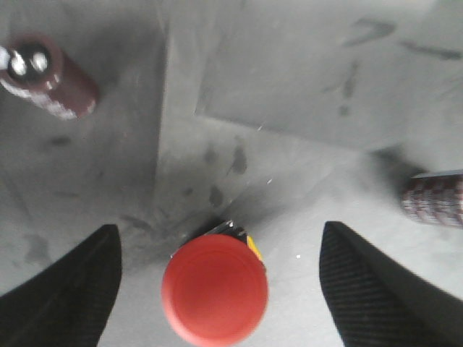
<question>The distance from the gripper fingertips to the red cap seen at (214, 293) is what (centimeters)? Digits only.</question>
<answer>2.3</answer>
